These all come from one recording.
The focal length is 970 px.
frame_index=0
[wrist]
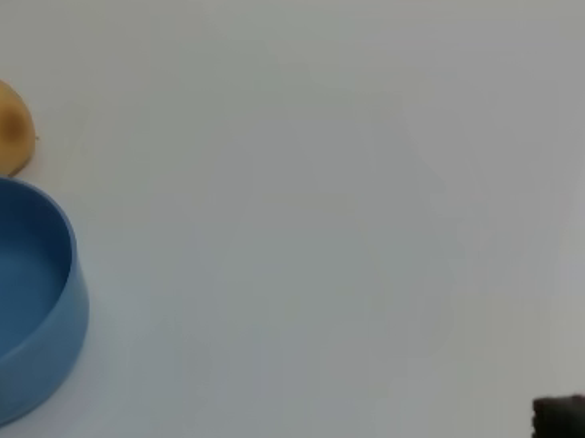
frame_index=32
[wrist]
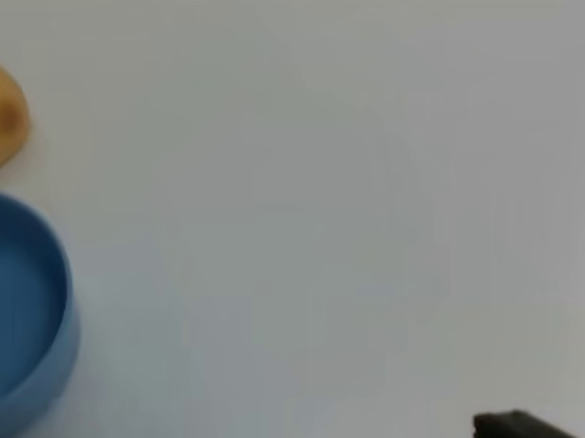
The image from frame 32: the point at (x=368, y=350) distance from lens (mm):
439
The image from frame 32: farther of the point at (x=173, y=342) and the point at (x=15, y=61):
point at (x=15, y=61)
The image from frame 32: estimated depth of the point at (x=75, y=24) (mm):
542
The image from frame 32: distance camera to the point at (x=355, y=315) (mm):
449
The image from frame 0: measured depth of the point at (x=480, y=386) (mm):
419
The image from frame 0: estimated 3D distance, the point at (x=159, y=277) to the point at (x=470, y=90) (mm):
212
